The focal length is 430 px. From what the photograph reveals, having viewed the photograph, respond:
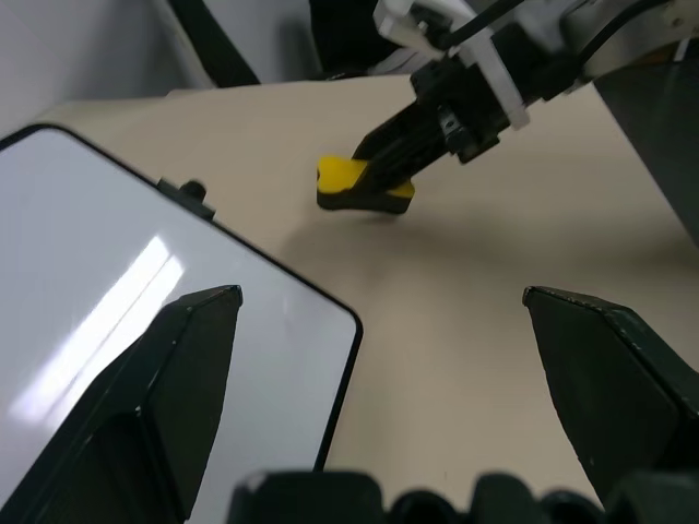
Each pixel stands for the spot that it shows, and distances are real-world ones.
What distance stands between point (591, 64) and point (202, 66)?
67.1 cm

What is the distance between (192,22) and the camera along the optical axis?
0.717 m

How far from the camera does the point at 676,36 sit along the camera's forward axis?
21.9cm

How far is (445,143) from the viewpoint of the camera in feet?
0.861

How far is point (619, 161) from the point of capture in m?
0.331

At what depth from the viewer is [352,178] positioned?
29.5 centimetres

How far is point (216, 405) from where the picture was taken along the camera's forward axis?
3.40 inches

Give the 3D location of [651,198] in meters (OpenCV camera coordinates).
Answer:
(0.208, -0.045, 0.293)

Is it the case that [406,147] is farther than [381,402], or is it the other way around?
[406,147]

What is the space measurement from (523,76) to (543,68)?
11 millimetres

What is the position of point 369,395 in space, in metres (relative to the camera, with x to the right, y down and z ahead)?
(0.010, 0.063, 0.207)

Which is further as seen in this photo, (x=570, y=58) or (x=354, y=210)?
(x=354, y=210)

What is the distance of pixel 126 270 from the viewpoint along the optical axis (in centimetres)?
19.4

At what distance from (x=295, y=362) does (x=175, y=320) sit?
138 millimetres

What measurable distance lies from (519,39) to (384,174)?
106 millimetres

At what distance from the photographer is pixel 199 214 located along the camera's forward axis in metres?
0.230

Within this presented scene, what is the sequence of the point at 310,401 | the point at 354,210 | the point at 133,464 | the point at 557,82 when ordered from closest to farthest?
1. the point at 133,464
2. the point at 310,401
3. the point at 557,82
4. the point at 354,210
